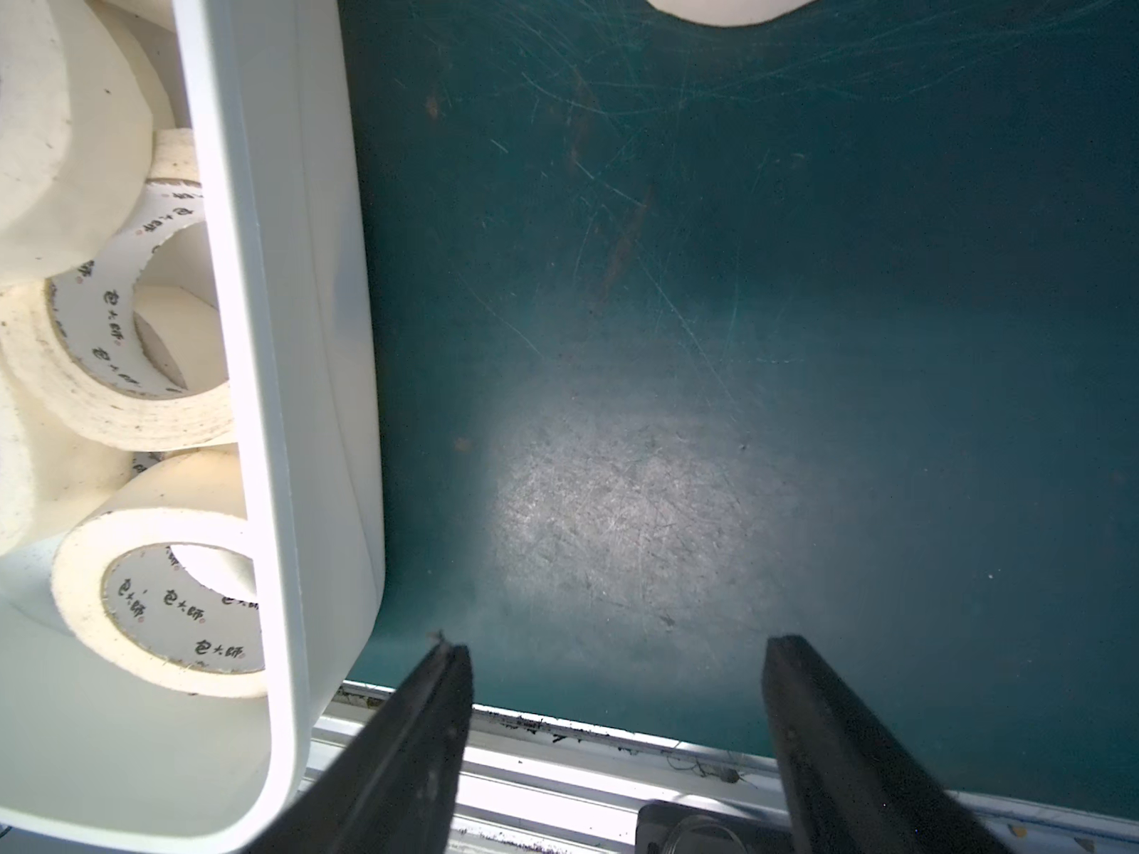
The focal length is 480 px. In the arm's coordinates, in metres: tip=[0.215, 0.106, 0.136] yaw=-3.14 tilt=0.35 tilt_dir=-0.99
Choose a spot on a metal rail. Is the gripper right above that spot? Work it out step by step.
Metal rail: pixel (591, 748)
Spot straight below the gripper: (661, 481)
Error right in the image ≈ -0.033 m
Error up in the image ≈ -0.143 m
Image right, in the arm's axes = (cos(yaw), sin(yaw)) = (cos(-3.14), sin(-3.14)) = (-1.000, -0.002)
Image up, in the arm's axes = (-sin(yaw), cos(yaw)) = (0.002, -1.000)
Move = error right × image right + error up × image up = -0.033 × (-1.000, -0.002) + (-0.143) × (0.002, -1.000) = (0.033, 0.143) m
Goal = tip + move = (0.215, 0.106) + (0.033, 0.143) = (0.248, 0.249) m
Distance to move = √(0.033² + 0.143²) = 0.147 m
Lined up (within 0.02 m)? 0.147 ≥ 0.02, so no
